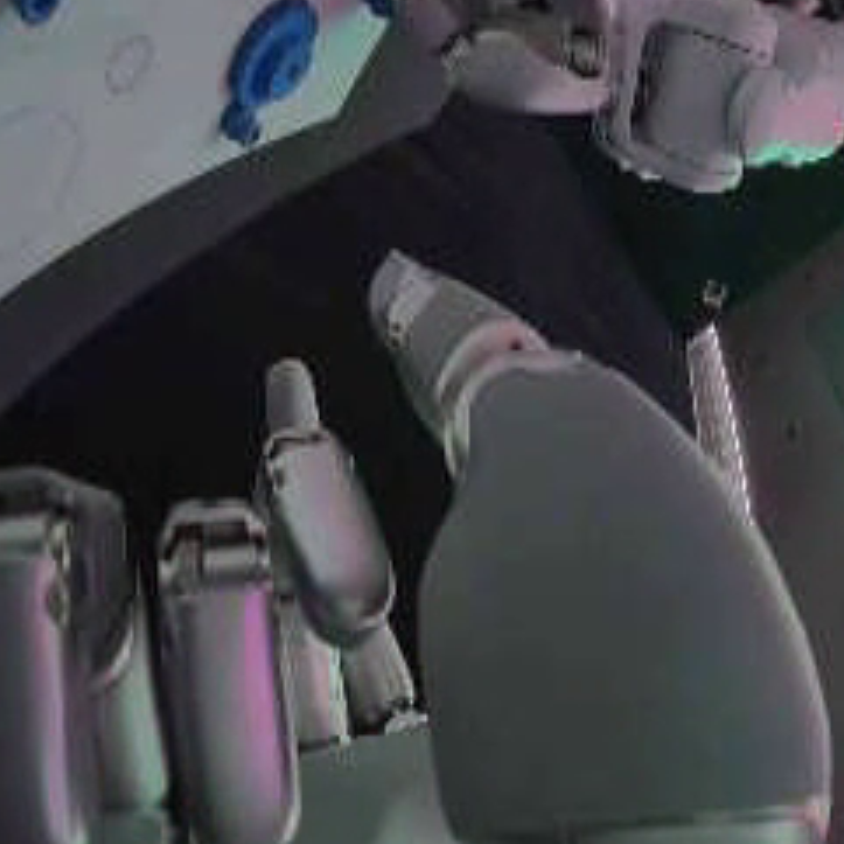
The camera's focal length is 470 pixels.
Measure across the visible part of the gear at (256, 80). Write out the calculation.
True size ~ 7.5 cm
Edge pixels: (224, 130), (308, 4)
Size in pixels = sqrt((308 - 224)**2 + (130 - 4)**2) = 151 px
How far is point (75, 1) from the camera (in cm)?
10.3
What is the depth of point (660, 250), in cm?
221.5
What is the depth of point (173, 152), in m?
0.221
